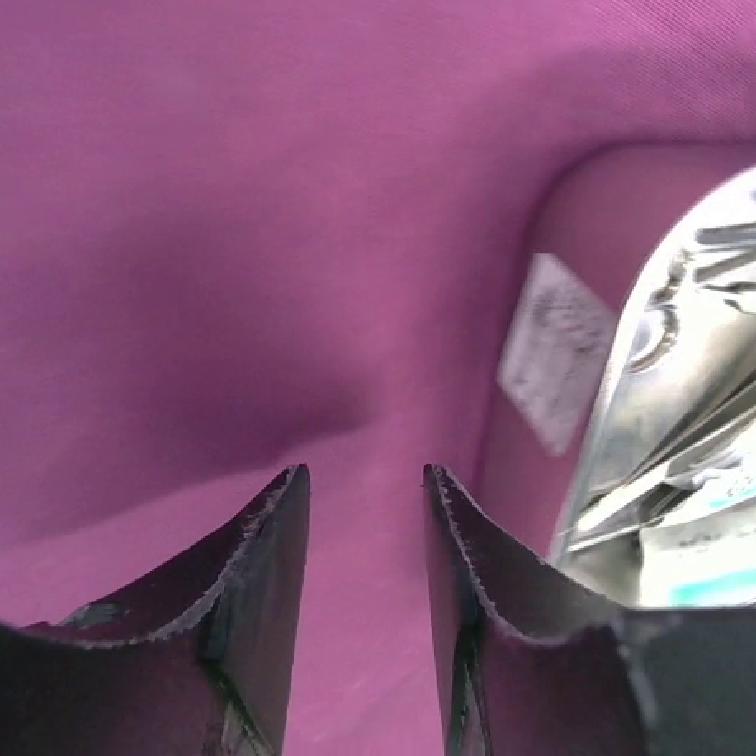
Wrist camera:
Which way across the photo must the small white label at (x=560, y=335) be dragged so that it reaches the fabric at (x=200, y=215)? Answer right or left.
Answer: left
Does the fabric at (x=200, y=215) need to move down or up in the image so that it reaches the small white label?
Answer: down
